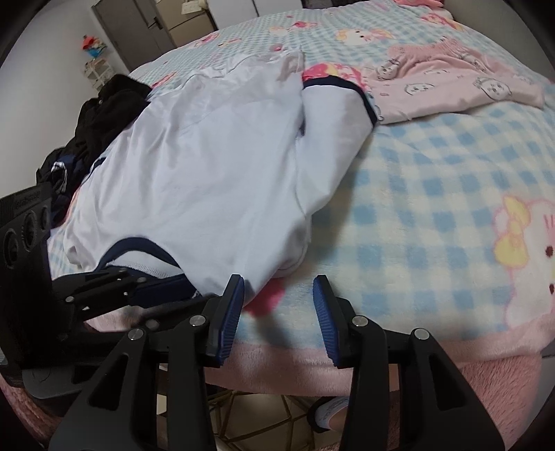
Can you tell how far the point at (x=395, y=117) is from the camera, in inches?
About 6.7 inches.
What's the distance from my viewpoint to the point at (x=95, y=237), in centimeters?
About 19.9 centimeters.
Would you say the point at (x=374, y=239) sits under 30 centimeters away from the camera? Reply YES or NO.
YES.
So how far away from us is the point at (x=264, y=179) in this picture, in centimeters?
About 15.0 centimeters.
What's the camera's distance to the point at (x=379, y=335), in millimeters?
About 66 millimeters.
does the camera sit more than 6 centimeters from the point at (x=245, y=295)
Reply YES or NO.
YES.
